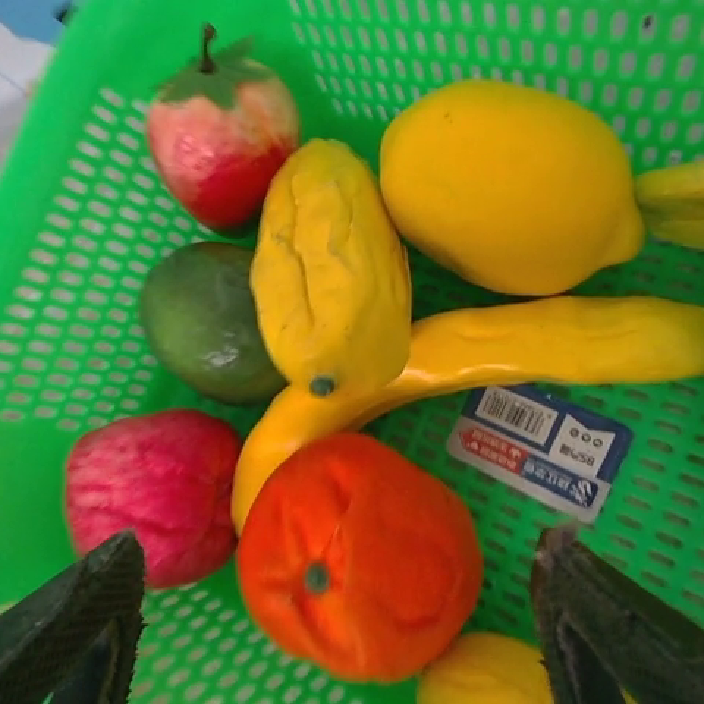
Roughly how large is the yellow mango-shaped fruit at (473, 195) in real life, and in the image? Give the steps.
Real span ≈ 6.9 cm
Opposite edges: (391, 216), (626, 157)
Span in the image = √((626 - 391)² + (216 - 157)²) = 242 px
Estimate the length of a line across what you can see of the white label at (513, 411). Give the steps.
Real span ≈ 2.5 cm
Opposite edges: (482, 398), (551, 429)
Span in the image = √((551 - 482)² + (429 - 398)²) = 76 px
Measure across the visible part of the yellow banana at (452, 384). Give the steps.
Real span ≈ 14.8 cm
Opposite edges: (240, 455), (690, 305)
Span in the image = √((690 - 240)² + (455 - 305)²) = 474 px
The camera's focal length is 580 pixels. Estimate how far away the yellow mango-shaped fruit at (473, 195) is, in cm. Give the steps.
Distance from the camera = focal length × real span / span in the image = 580 × 6.9 / 242 = 16.5 cm
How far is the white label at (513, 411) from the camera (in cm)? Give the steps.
Distance from the camera = focal length × real span / span in the image = 580 × 2.5 / 76 = 19.1 cm
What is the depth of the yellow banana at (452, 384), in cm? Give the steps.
Distance from the camera = focal length × real span / span in the image = 580 × 14.8 / 474 = 18.1 cm
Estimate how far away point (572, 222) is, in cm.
15.9
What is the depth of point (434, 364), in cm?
18.5
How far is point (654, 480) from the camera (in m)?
0.182
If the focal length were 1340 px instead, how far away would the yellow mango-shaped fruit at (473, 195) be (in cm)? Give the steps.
Distance from the camera = focal length × real span / span in the image = 1340 × 6.9 / 242 = 38.2 cm
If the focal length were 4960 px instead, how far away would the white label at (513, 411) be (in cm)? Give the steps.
Distance from the camera = focal length × real span / span in the image = 4960 × 2.5 / 76 = 163.2 cm
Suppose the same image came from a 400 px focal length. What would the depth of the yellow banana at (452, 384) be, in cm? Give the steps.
Distance from the camera = focal length × real span / span in the image = 400 × 14.8 / 474 = 12.5 cm
